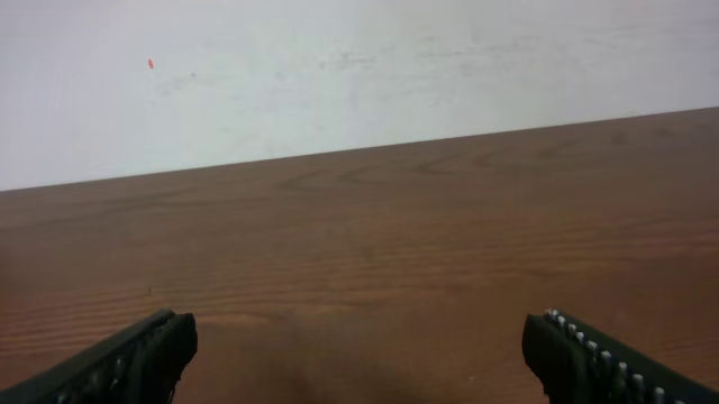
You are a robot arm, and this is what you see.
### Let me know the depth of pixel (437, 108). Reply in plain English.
Along the camera's viewing axis, pixel (437, 108) is 60.8 cm out.

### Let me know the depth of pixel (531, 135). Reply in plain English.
Along the camera's viewing axis, pixel (531, 135) is 62.7 cm out.

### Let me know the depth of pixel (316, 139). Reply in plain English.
Along the camera's viewing axis, pixel (316, 139) is 60.4 cm out.

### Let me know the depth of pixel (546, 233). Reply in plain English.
Along the camera's viewing axis, pixel (546, 233) is 39.4 cm out.

